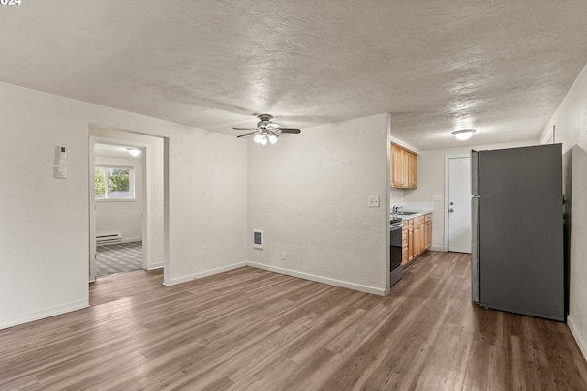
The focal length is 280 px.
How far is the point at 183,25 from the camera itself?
1812 mm

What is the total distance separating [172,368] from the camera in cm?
213

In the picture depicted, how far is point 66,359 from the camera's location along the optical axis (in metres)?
2.23

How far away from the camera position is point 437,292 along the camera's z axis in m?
3.90

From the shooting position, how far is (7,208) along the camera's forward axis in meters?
2.76

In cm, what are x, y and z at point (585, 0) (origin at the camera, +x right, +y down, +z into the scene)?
(161, -108, 161)

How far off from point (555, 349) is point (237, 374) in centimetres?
268

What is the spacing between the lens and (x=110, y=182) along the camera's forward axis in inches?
324

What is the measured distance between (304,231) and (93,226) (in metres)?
3.45

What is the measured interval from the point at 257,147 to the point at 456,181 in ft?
15.0

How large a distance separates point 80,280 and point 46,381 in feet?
5.05

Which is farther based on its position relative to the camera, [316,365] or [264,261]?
[264,261]

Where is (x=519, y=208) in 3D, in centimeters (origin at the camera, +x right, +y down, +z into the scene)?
(255, 15, 322)

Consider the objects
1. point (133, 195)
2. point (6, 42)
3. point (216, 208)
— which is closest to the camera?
point (6, 42)

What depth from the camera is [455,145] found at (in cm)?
624

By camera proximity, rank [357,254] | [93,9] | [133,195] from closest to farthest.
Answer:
[93,9]
[357,254]
[133,195]

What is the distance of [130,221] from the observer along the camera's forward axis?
27.3 ft

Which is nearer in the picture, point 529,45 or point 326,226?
point 529,45

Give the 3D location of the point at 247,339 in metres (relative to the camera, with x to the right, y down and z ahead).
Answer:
(-0.43, 1.34, 2.59)

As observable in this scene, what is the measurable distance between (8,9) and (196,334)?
9.04 ft

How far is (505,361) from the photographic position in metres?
2.27

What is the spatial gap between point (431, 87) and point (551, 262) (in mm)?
2243
